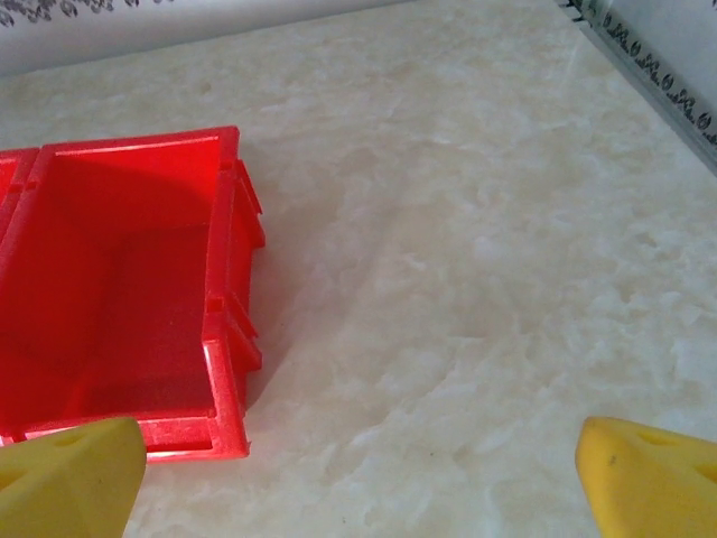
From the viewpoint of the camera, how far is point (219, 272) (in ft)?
0.687

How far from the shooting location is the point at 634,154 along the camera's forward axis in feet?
1.118

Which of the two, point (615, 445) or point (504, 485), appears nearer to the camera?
point (615, 445)

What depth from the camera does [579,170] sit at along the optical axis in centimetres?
33.4

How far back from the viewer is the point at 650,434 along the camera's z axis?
0.268 feet

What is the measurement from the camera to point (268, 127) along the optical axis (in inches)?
14.95

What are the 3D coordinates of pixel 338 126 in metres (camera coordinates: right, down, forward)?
(-0.017, -0.126, 0.376)

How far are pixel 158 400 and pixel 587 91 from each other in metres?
0.415

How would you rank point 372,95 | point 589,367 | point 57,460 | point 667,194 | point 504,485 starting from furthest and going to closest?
point 372,95, point 667,194, point 589,367, point 504,485, point 57,460

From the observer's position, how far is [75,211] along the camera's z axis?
0.896 ft

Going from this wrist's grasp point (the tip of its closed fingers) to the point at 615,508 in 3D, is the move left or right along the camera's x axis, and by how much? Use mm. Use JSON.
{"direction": "right", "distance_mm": 47}

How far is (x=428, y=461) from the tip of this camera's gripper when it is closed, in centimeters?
15.9

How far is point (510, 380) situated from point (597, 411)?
0.049 metres

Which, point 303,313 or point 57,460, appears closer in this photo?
point 57,460

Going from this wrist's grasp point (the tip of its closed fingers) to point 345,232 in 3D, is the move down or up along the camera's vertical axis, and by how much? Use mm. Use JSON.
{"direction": "up", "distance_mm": 65}

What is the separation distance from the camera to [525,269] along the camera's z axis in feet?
0.958

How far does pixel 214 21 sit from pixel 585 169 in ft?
1.289

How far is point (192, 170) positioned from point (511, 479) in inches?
10.12

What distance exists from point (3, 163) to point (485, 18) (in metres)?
0.439

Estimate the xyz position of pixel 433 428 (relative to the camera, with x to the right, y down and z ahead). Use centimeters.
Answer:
(4.1, 8.5, 24.2)

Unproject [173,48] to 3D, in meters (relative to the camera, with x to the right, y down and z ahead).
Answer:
(-0.192, -0.232, 0.451)

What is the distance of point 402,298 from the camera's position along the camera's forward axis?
0.286 metres

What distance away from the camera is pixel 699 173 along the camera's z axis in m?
0.327

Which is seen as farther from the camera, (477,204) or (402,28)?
(402,28)

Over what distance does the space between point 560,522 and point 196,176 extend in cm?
28.3

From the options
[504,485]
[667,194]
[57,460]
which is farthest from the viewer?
[667,194]

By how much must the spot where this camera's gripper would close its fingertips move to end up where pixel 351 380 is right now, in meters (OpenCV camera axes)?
(-0.005, 0.027, 0.166)
